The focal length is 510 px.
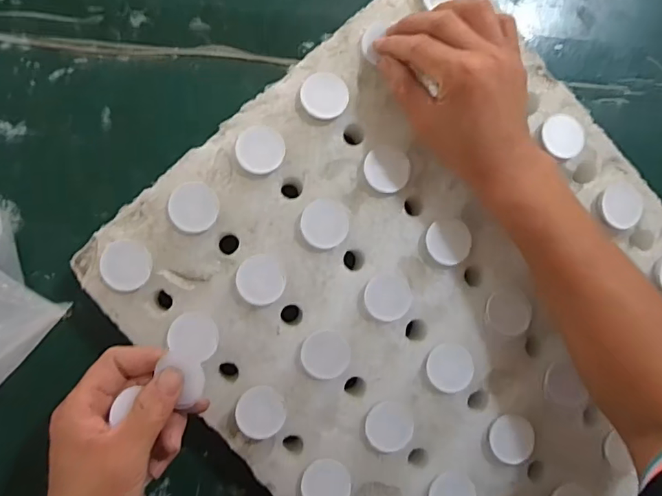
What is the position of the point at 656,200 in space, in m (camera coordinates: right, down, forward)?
(0.256, -0.037, 0.411)

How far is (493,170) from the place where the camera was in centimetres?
33.9

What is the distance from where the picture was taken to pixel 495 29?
0.337 m

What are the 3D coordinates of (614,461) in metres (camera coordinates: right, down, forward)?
(0.215, 0.163, 0.396)

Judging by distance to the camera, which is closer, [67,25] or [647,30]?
[67,25]

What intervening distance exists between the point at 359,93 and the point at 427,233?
0.376 ft

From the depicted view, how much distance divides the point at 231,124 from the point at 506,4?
0.261 metres

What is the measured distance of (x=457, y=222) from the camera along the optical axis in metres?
0.383

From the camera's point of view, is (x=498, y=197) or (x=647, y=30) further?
(x=647, y=30)

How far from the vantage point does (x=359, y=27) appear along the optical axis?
1.249 feet

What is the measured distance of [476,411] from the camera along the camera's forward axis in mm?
387

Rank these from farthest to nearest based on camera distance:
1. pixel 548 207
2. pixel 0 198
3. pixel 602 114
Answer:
pixel 602 114 > pixel 0 198 > pixel 548 207

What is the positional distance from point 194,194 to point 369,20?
7.23 inches

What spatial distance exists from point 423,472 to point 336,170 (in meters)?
0.231

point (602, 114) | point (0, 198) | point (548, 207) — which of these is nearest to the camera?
point (548, 207)

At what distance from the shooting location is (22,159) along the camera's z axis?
378mm

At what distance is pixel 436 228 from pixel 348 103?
11.2 centimetres

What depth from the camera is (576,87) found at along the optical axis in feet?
1.473

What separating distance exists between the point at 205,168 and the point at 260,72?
0.103 metres

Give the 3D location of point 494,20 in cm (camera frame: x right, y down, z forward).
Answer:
(10.6, -14.9, 33.7)

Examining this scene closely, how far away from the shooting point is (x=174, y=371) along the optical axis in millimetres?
297

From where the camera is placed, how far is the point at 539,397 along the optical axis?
39.0 cm

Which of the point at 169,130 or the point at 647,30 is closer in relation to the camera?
the point at 169,130
